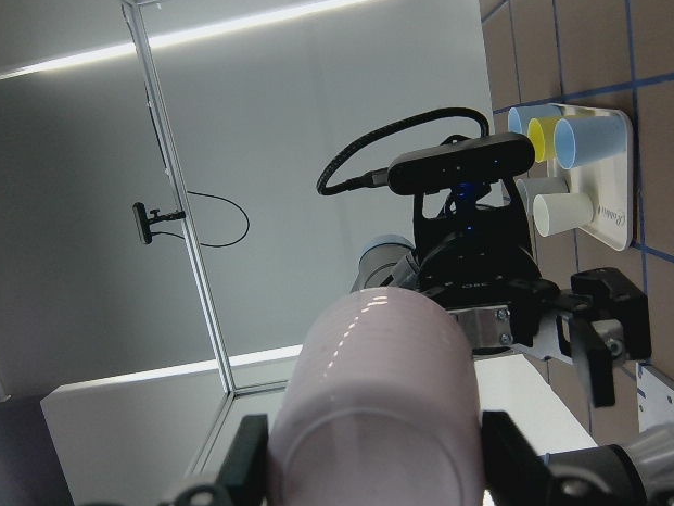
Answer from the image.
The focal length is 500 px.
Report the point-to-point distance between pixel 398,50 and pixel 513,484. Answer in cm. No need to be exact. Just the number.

215

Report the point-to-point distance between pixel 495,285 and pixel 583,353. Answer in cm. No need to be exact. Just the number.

8

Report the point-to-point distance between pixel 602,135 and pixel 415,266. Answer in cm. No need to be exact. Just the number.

50

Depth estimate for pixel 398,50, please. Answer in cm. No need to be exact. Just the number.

207

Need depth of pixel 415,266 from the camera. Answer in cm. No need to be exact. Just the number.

39

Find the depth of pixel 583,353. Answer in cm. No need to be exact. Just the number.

20

